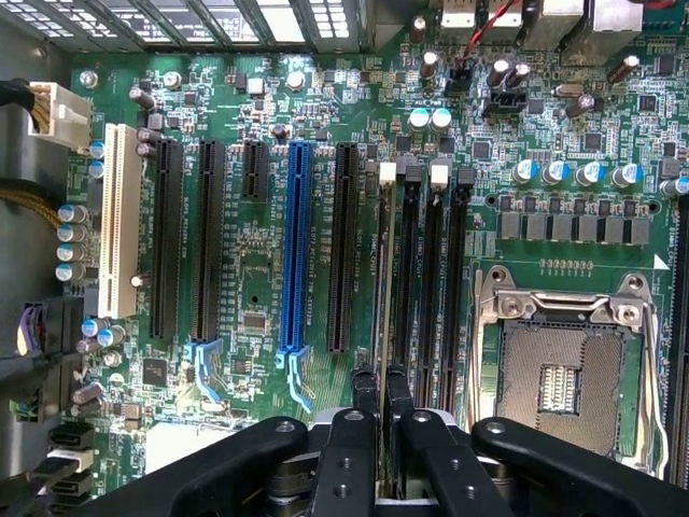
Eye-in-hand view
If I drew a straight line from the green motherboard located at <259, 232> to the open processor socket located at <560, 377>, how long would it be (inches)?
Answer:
Approximately 5.7 inches.
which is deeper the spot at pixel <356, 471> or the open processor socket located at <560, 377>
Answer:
The open processor socket located at <560, 377>.
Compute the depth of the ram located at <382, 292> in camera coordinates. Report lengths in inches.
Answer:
Approximately 7.3 inches.
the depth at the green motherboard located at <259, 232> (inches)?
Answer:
Approximately 7.6 inches.
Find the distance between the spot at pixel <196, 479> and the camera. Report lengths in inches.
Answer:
Approximately 3.2 inches.
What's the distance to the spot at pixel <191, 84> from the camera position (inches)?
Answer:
Approximately 7.7 inches.
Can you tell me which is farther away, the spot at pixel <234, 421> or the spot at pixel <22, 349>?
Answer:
The spot at pixel <234, 421>.
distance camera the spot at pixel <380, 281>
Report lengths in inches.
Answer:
Approximately 7.3 inches.
